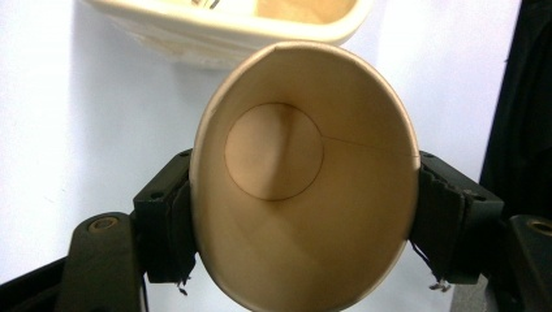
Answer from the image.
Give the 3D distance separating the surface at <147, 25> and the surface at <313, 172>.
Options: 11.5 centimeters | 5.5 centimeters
11.5 centimeters

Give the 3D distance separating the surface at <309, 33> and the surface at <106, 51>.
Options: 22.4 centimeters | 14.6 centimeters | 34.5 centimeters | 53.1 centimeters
22.4 centimeters

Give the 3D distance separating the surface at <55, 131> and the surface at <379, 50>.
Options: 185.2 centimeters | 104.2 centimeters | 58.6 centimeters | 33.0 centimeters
33.0 centimeters

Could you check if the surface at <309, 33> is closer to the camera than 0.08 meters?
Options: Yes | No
No

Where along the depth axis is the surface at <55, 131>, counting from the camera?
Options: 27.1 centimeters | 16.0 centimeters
27.1 centimeters

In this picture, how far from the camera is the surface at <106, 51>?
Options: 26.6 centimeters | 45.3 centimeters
26.6 centimeters

